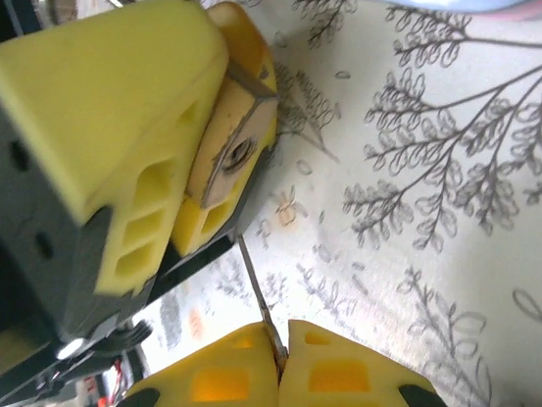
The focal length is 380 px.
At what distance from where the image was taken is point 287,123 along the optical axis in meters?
0.11

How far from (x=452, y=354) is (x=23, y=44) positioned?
0.09 m

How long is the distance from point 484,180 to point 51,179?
7.1cm

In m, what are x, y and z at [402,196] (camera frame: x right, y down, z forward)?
(0.027, -0.001, 0.077)

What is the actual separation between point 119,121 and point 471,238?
0.06 meters

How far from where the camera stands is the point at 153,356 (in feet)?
1.06

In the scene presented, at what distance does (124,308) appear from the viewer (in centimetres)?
9.6

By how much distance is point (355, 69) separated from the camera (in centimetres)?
8.4

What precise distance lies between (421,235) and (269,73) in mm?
46

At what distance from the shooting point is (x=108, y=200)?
0.212 feet

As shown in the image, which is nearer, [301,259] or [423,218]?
[423,218]

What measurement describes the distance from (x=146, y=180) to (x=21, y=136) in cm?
2.2

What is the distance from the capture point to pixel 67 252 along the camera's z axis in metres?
0.07

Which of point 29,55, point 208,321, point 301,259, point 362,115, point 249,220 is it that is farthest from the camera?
point 208,321

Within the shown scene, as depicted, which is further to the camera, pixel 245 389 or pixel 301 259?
pixel 301 259

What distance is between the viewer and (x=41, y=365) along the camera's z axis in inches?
3.93

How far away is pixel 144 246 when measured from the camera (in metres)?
0.09

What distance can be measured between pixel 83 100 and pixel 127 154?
11 millimetres

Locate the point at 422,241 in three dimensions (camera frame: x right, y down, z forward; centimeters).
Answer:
(2.9, 0.7, 7.4)

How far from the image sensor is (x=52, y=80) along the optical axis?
6.2cm

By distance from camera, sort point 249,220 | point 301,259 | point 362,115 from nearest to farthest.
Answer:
point 362,115
point 301,259
point 249,220

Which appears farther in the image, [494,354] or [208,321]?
[208,321]

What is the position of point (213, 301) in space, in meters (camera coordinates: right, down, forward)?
(-0.027, 0.046, 0.180)
